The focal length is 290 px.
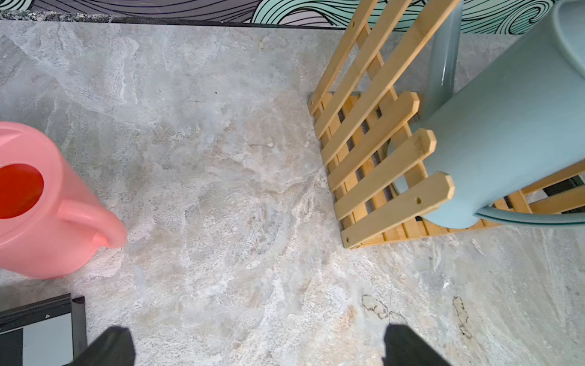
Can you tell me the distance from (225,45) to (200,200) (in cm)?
24.4

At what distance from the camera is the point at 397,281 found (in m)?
0.372

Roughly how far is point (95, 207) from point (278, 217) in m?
0.201

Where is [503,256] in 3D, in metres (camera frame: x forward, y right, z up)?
(0.433, 0.282, -0.093)

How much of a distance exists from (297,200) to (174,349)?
0.204 m

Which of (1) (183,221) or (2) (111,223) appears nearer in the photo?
(2) (111,223)

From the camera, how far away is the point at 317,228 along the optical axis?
14.41 inches

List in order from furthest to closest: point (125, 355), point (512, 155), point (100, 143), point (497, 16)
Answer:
point (497, 16) → point (100, 143) → point (512, 155) → point (125, 355)

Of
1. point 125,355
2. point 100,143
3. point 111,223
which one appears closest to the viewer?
point 125,355

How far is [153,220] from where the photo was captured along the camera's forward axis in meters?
0.309

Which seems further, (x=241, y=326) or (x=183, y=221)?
(x=183, y=221)

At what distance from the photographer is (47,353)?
0.212 metres

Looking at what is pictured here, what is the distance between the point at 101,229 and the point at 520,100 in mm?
364

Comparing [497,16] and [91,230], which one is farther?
[497,16]

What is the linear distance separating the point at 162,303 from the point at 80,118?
234mm

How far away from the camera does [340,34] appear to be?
1.699ft

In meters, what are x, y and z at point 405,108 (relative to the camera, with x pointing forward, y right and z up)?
(0.258, 0.094, 0.060)

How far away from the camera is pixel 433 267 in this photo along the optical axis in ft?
1.293

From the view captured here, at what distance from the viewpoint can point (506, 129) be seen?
11.18 inches

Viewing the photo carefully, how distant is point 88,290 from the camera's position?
0.873 ft

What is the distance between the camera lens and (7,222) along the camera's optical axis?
172 mm

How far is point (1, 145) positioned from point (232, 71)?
296 millimetres

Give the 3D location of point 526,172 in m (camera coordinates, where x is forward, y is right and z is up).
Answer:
(0.302, 0.218, 0.010)
